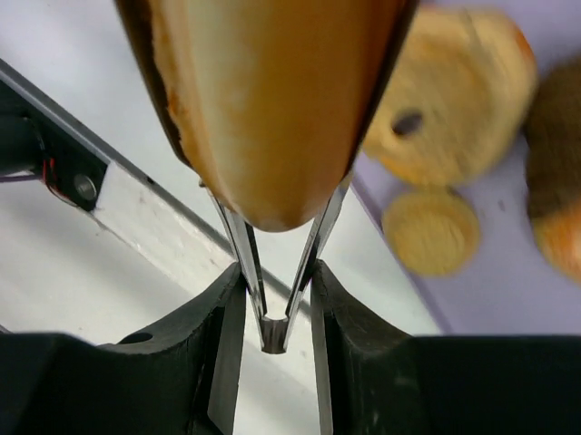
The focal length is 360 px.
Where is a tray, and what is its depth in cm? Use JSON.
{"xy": [507, 292], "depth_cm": 27.2}
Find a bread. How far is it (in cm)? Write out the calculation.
Position in the image: (430, 227)
Edges: (384, 233), (479, 233)
Size in pixels = 479 - 384 = 95 px
Physical size: about 6.3 cm
Distance from the camera = focal length * physical size / size in pixels = 360 * 6.3 / 95 = 23.9 cm
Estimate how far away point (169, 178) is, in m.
0.351
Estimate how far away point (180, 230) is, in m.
0.373
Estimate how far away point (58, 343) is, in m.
0.033
